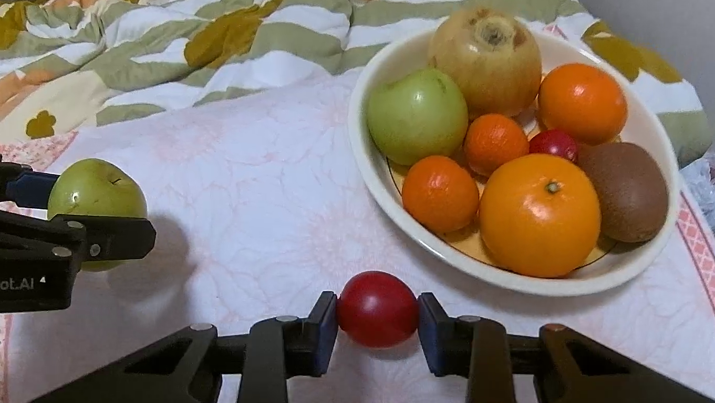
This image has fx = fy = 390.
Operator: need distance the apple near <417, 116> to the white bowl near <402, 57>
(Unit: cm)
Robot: ~7.3cm
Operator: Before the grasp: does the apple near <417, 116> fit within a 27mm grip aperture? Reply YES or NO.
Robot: NO
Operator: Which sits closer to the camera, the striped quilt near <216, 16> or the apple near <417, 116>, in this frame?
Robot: The apple is nearer.
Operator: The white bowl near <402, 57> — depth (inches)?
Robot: 9.3in, roughly.
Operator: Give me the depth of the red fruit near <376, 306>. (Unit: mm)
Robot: The depth is 132mm.
